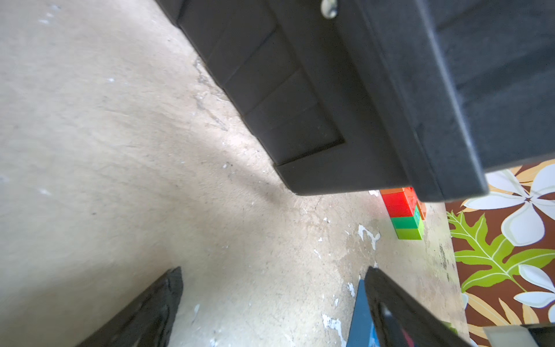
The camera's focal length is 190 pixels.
the surface at (84, 96) z distance from camera ... 3.5 in
est. distance the blue strip at (358, 315) to the black toolbox at (329, 90) ... 7.7 in
the blue strip at (358, 315)/the black toolbox at (329, 90) closer to camera ... The black toolbox
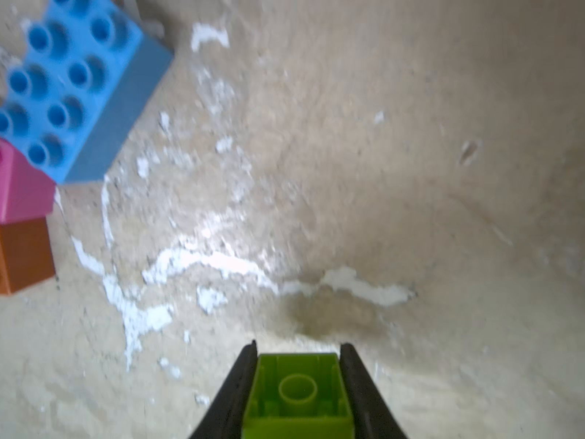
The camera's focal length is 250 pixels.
the surface at (498, 123) z distance from camera ... 3.7 in
est. distance the surface at (298, 37) to the surface at (339, 106) ... 1.1 in
the surface at (383, 331)/the surface at (298, 37) closer to camera ... The surface at (298, 37)
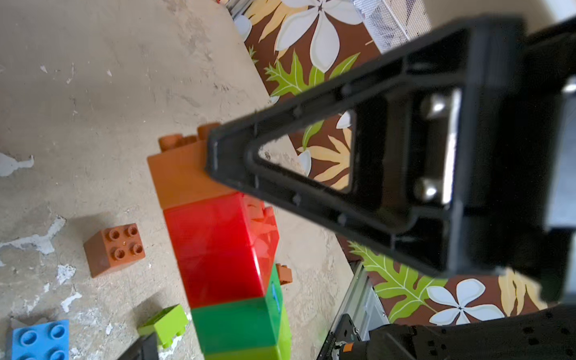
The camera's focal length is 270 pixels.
the surface at (121, 158) z distance from camera ... 11.6 in
est. distance the surface at (121, 158) to the brick column at (222, 260) ... 10.4 in
the surface at (244, 269)/the surface at (468, 303) closer to camera ... The surface at (244, 269)
